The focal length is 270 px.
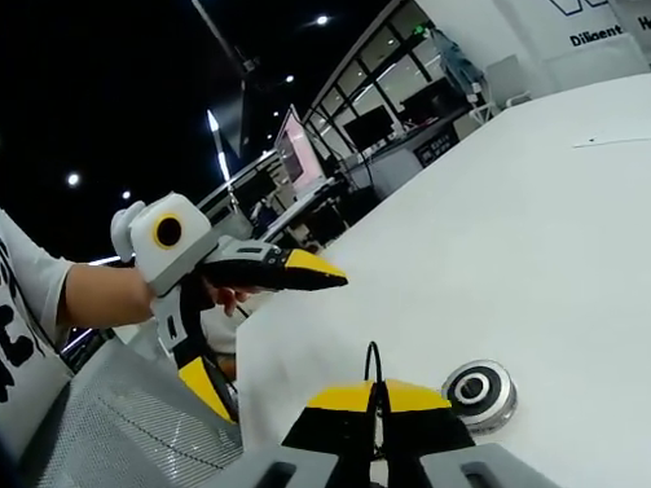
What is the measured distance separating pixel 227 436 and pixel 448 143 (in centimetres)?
223.5

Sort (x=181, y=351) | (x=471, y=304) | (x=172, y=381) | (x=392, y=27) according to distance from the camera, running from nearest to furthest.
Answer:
(x=181, y=351), (x=471, y=304), (x=172, y=381), (x=392, y=27)

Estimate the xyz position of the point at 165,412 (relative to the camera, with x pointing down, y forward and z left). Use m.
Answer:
(0.182, 0.226, 0.190)

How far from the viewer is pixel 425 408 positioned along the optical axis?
7.4 centimetres

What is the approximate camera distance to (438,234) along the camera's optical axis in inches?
13.23

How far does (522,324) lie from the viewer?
0.462 ft

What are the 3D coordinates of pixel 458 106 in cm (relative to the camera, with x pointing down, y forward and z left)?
(-118.6, 191.7, -108.0)

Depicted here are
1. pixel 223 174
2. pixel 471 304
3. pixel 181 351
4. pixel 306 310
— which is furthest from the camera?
pixel 223 174

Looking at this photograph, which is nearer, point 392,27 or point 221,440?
point 221,440

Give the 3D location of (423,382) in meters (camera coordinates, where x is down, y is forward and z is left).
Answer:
(0.095, 0.160, -0.064)

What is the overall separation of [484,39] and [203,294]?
252.8 centimetres

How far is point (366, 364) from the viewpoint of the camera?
0.202 m

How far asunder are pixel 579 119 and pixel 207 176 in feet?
15.925

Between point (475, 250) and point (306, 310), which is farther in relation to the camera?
point (306, 310)

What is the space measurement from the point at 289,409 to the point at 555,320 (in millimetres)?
237

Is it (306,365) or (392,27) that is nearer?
(306,365)

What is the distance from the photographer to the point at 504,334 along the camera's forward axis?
0.477ft

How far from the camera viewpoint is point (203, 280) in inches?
9.54

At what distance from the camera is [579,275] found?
12.9 cm

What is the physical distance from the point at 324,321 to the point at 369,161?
2.174 meters

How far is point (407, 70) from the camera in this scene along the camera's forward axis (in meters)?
2.964

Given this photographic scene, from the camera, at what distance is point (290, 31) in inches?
109.36

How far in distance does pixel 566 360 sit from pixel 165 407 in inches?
14.42
